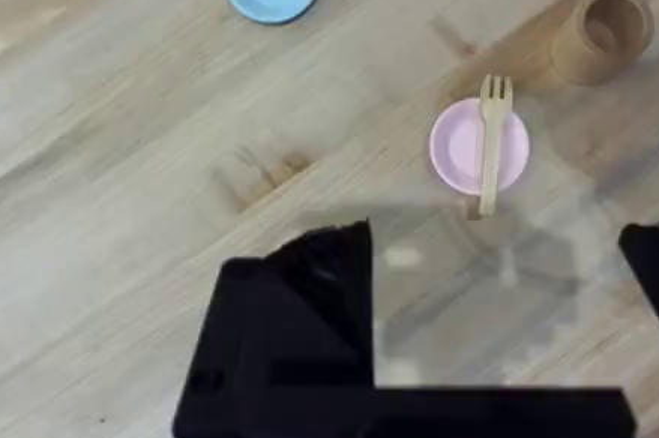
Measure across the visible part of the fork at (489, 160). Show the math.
True span ≈ 11.3 cm
Opposite edges: (484, 216), (498, 76)
Span in the image = √((498 − 484)² + (216 − 76)²) = 141 px
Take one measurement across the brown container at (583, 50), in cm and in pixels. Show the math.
True span ≈ 5.5 cm
Opposite edges: (574, 12), (627, 65)
Span in the image = √((627 − 574)² + (65 − 12)²) = 75 px
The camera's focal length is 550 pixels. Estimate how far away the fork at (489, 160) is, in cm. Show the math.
Depth = focal length × true span ÷ span in the image = 550 × 11.3 ÷ 141 = 44.1 cm
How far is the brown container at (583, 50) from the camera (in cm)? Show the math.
Depth = focal length × true span ÷ span in the image = 550 × 5.5 ÷ 75 = 40.3 cm
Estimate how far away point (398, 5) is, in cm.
46.2
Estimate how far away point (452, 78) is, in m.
0.455
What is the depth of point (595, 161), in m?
0.447
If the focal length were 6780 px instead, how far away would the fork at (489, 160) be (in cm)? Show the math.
Depth = focal length × true span ÷ span in the image = 6780 × 11.3 ÷ 141 = 543.4 cm
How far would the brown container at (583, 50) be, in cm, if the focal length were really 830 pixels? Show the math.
Depth = focal length × true span ÷ span in the image = 830 × 5.5 ÷ 75 = 60.9 cm
